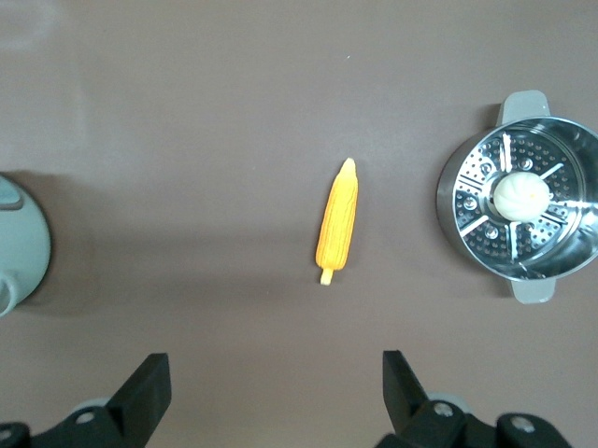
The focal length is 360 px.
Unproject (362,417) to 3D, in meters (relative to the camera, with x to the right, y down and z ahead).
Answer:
(0.110, 0.347, 0.648)

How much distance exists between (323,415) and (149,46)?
0.713m

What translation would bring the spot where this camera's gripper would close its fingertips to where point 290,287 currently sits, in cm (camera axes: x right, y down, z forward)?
(-0.9, 4.8, 46.8)

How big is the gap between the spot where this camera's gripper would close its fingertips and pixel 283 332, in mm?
495

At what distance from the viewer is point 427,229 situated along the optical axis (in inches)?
23.85

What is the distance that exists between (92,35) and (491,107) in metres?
0.671

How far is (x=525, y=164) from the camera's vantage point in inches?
22.81

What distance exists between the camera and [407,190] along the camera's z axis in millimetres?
601

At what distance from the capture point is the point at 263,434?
664 mm

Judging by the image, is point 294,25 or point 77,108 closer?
point 294,25

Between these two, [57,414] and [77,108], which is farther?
[57,414]

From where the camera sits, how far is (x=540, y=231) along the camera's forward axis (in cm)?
58.4

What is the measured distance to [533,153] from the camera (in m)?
0.576

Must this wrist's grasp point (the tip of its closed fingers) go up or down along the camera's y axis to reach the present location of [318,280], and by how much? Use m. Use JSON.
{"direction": "down", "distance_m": 0.036}

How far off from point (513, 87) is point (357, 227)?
0.333 metres

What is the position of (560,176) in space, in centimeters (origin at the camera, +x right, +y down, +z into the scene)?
(41.2, -7.8, 57.0)

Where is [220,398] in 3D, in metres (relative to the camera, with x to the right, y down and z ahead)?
(-0.150, 0.318, 0.662)

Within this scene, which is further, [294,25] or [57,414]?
[57,414]

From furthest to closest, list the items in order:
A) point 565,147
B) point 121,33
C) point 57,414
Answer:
point 57,414 > point 121,33 > point 565,147

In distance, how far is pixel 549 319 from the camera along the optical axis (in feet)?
1.996

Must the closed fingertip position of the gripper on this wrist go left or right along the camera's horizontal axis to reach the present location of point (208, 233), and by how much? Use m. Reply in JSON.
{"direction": "left", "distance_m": 0.150}

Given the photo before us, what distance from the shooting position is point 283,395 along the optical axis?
0.653 meters

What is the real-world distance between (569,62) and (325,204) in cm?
44.2

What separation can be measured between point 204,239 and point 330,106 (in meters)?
0.311

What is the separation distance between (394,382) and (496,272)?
472 mm

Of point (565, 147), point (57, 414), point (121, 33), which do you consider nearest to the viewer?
point (565, 147)

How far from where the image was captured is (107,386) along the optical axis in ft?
2.208
